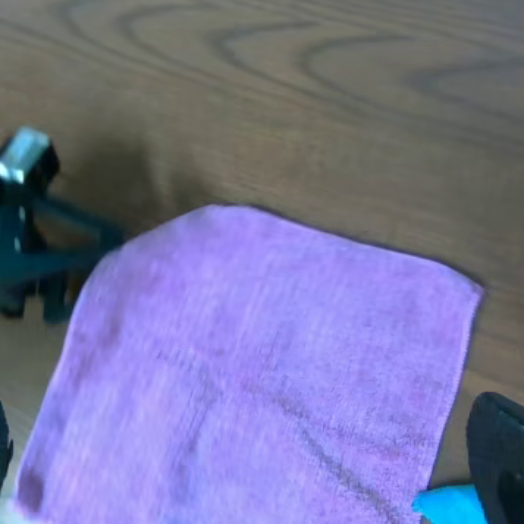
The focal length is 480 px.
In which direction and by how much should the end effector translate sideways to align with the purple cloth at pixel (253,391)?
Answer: Right by 1.6 centimeters
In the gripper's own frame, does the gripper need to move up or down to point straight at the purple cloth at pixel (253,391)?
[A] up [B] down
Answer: [B] down
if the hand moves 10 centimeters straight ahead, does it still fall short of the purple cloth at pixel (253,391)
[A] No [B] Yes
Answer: [B] Yes
